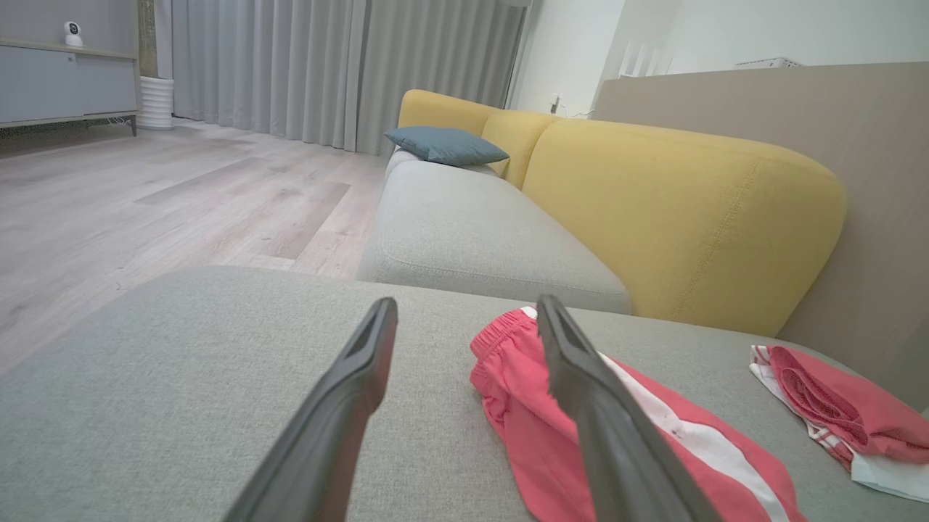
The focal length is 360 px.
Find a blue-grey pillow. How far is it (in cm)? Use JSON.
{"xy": [453, 147], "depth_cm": 166.3}
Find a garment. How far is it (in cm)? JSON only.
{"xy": [740, 475], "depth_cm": 20.7}
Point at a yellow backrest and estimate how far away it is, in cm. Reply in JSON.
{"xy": [705, 212], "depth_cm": 65.3}
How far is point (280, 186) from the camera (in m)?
1.97
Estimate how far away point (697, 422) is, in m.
0.24
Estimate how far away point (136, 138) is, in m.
2.23
